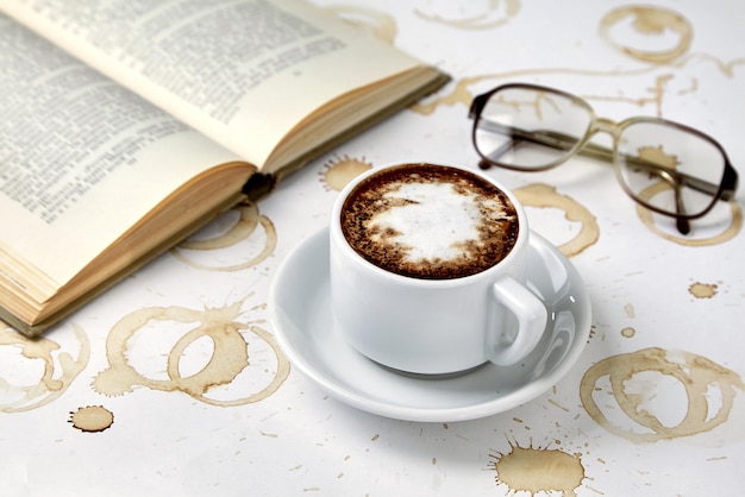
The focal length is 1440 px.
What gripper opening do I need for the white coffee cup (inches)?
=> I'd put it at 3.6 inches.
So how long's the eyeglass frame (inches)?
=> I make the eyeglass frame about 5.6 inches.
how big is the white saucer lengthwise
Give it in inches.
=> close to 5.2 inches
Tell me how long the eyeglasses is, end to end. Give it in inches.
=> close to 5.6 inches
Between the eyeglasses and the white saucer, which is further from where the shot was taken?
=> My answer is the eyeglasses.
